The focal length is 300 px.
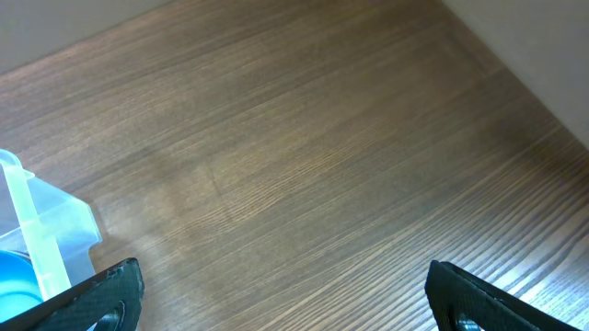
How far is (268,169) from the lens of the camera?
1.317 ft

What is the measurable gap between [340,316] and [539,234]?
28.1 centimetres

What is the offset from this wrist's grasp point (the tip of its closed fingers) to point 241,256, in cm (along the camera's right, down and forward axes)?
(-6.1, 7.7, 27.0)

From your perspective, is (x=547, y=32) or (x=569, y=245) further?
(x=547, y=32)

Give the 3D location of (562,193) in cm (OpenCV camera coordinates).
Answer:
(37.0, 4.0, 40.4)

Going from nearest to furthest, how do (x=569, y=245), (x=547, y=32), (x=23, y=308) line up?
(x=23, y=308) → (x=569, y=245) → (x=547, y=32)

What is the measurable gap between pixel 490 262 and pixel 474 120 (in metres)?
0.199

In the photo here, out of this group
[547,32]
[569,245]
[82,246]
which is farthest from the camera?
[547,32]

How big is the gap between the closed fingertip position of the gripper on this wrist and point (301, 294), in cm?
28.4

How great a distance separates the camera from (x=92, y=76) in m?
0.438

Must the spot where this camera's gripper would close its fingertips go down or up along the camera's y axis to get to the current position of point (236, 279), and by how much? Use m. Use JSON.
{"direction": "down", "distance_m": 0.102}

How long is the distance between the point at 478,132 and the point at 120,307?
0.478m

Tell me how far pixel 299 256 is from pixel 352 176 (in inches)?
4.97

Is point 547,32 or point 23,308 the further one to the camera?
point 547,32

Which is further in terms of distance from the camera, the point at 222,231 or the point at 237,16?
the point at 237,16

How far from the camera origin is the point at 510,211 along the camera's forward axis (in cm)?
39.3

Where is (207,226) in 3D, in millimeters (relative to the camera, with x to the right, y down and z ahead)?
(-106, 78, 374)

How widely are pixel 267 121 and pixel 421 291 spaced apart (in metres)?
0.293

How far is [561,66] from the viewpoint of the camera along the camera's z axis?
416 mm

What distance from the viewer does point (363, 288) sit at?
357mm

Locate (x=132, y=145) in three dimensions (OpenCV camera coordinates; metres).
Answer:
(-0.217, -0.026, 0.406)

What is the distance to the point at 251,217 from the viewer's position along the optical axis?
380 millimetres

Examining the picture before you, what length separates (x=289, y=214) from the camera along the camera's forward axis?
1.256ft

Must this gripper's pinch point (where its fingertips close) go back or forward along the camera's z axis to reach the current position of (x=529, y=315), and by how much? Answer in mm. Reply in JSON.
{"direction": "back", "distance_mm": 34}

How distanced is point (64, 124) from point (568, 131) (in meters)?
0.724

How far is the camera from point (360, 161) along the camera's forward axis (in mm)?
409

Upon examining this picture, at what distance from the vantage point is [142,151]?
0.404 metres
